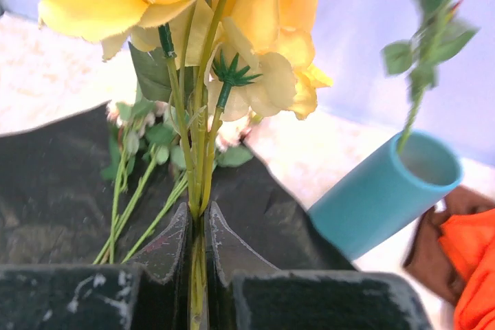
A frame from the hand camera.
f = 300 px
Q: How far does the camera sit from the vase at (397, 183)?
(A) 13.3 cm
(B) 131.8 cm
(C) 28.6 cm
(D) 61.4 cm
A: (C)
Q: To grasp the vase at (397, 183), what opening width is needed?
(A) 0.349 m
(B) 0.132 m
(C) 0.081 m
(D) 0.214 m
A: (C)
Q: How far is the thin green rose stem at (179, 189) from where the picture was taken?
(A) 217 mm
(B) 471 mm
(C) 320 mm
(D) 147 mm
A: (B)
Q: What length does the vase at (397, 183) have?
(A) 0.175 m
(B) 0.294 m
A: (A)
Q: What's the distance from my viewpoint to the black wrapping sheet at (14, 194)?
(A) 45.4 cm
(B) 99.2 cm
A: (A)
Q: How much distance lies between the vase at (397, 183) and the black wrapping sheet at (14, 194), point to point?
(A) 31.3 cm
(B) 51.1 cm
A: (B)
